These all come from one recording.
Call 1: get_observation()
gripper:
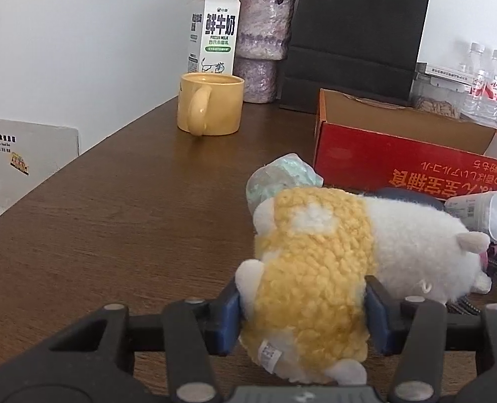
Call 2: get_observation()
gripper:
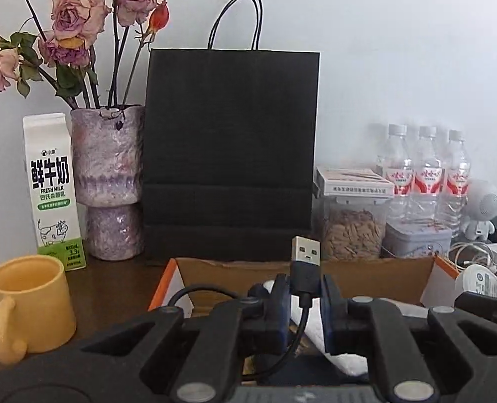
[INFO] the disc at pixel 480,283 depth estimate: 18.2 cm
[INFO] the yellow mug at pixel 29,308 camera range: 32.1 cm
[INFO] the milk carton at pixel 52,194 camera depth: 49.2 cm
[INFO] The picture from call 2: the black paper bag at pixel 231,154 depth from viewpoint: 53.8 cm
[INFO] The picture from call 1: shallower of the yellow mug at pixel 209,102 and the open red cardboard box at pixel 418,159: The open red cardboard box
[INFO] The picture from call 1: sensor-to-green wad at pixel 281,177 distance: 28.9 cm
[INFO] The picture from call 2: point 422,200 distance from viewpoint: 61.7 cm
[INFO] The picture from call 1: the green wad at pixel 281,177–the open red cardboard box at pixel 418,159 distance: 18.1 cm
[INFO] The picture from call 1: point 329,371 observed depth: 11.4 cm
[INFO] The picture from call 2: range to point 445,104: 62.4 cm
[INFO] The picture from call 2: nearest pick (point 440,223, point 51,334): Point 51,334
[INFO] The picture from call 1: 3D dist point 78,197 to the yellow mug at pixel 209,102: 23.8 cm
